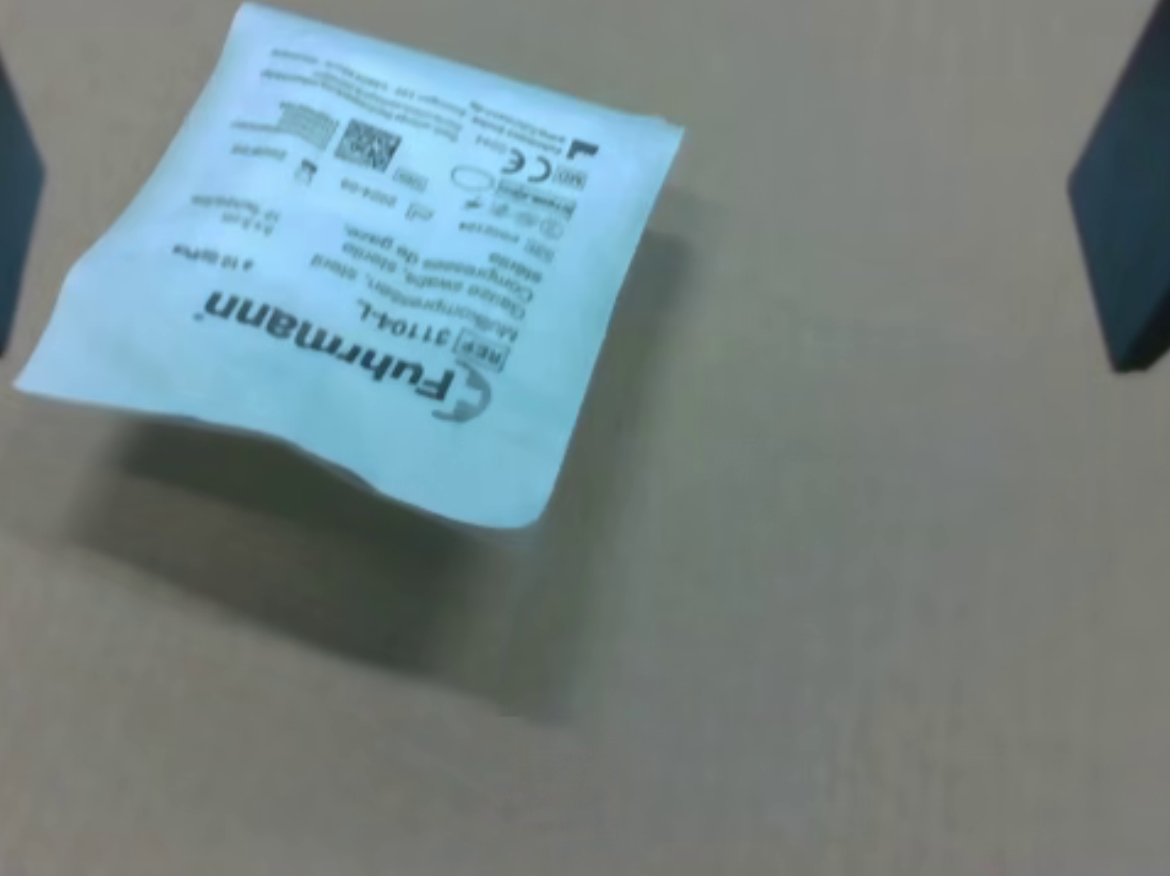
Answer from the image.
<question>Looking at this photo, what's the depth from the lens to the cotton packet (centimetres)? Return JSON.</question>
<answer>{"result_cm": 21.4}</answer>
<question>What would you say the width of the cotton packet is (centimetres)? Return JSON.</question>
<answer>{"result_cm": 7.0}</answer>
